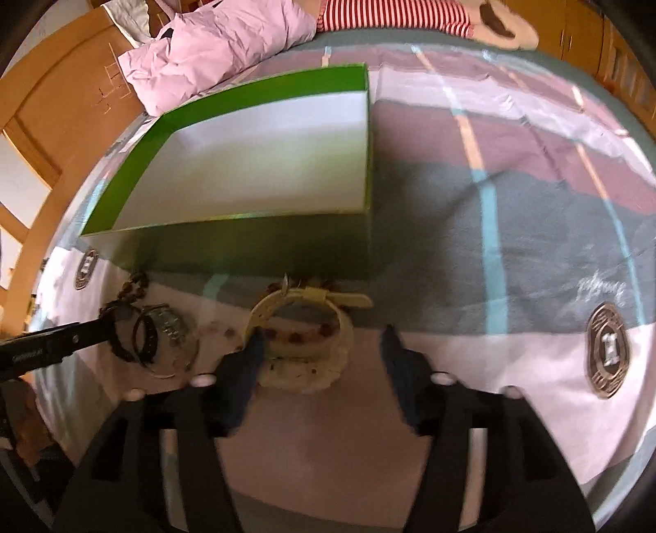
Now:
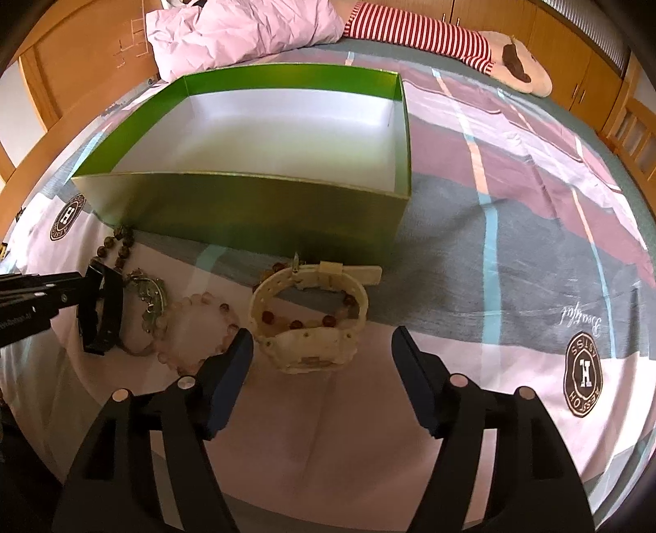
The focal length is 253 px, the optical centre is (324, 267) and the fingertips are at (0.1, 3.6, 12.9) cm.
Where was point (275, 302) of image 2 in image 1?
[273, 321]
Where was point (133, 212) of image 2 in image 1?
[142, 256]
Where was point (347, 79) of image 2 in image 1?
[319, 82]
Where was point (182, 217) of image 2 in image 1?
[183, 256]
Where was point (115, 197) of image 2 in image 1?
[123, 246]
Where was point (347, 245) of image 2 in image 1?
[332, 259]
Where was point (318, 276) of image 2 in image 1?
[304, 300]
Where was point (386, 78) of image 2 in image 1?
[354, 72]
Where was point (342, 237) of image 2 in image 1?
[326, 252]
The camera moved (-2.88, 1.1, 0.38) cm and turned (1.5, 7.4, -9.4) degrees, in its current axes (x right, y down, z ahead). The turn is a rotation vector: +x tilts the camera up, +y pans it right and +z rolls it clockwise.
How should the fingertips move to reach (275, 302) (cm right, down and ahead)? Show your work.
Match in image 1: (273, 321)
Lens distortion: small
With the camera's turn undone = (273, 321) rotated by (-1.5, -7.4, 9.4) degrees = (228, 318)
Parallax in x = 228 - 275 = -47 px
Pixels from centre = 228 - 324 = -96 px
Depth = (focal length × move right - pixels from centre × move ahead) / parallax = (253 × (-2.88) - (-96) × 0.38) / (-47) = (-728.64 - (-36.48)) / (-47) = -692.16 / (-47) = 14.7 cm
Right of the camera = (x - centre x) × depth / focal length = (275 - 324) × 14.7 / 253 = -2.8 cm
Down from the camera = (y - centre y) × depth / focal length = (302 - 267) × 14.7 / 253 = 2.0 cm
Offset = (right, down, depth) - fingertips = (-2.8, 2.0, 14.7) - (0.1, 3.6, 12.9) = (-2.9, -1.6, 1.8) cm
Between the fingers? no
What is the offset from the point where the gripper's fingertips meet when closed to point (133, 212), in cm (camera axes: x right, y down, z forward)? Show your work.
Match in image 1: (142, 256)
Lens distortion: large, but it has little effect on this depth
With the camera's turn undone = (142, 256) rotated by (-1.5, -7.4, 9.4) degrees = (92, 226)
Parallax in x = 92 - 133 = -41 px
Pixels from centre = 92 - 324 = -232 px
Depth = (focal length × move right - pixels from centre × move ahead) / parallax = (253 × (-2.88) - (-232) × 0.38) / (-41) = (-728.64 - (-88.16)) / (-41) = -640.48 / (-41) = 15.6 cm
Right of the camera ≈ -15.2 cm
Down from the camera ≈ -4.3 cm
Offset = (right, down, depth) - fingertips = (-15.2, -4.3, 15.6) - (0.1, 3.6, 12.9) = (-15.3, -7.9, 2.7) cm
Between the fingers? no
